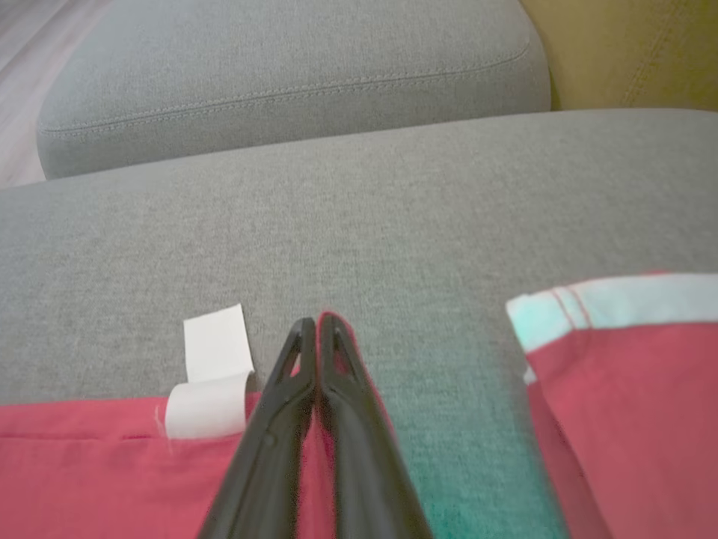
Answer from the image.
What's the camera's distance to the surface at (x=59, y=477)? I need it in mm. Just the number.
102
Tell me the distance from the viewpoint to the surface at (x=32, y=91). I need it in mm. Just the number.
1151
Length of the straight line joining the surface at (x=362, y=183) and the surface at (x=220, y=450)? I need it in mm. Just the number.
145
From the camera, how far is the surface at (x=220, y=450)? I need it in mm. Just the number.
107
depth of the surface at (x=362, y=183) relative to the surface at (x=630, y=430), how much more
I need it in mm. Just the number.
116
